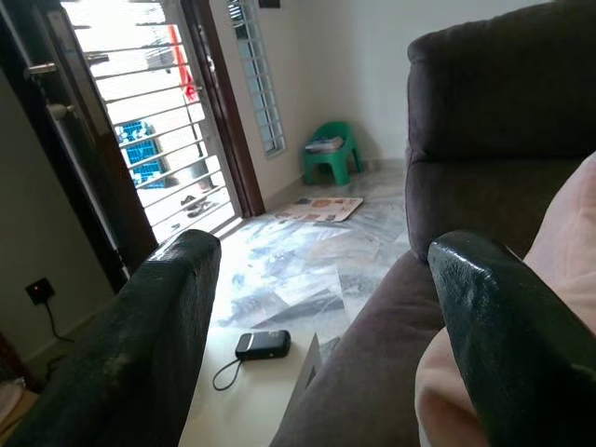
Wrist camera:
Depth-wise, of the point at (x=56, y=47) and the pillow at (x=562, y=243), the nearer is the pillow at (x=562, y=243).
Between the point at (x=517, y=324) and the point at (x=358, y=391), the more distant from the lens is the point at (x=358, y=391).
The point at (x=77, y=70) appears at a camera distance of 84.4 centimetres.
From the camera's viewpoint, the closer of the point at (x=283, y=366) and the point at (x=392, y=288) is the point at (x=392, y=288).
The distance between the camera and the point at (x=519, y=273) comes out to 7.1 centimetres.
